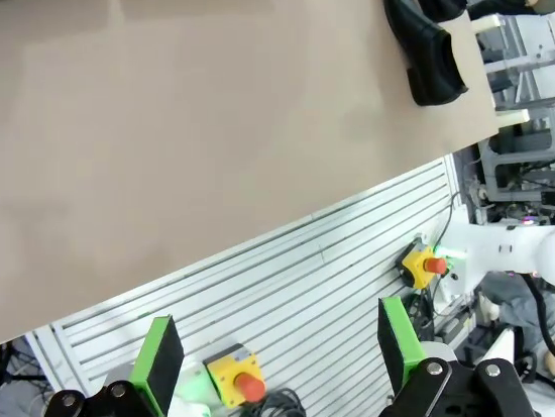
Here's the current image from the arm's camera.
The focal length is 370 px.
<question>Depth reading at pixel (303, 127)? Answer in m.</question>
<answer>Its depth is about 0.501 meters.</answer>
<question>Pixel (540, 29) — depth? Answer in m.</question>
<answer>It's roughly 2.917 meters from the lens.</answer>
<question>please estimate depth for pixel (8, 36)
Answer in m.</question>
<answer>Pixel (8, 36) sits about 0.291 meters away.</answer>
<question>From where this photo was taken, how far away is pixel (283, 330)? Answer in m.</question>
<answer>I'd estimate 0.652 meters.</answer>
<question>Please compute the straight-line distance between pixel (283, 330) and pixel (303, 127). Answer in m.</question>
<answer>About 0.371 meters, straight-line.</answer>
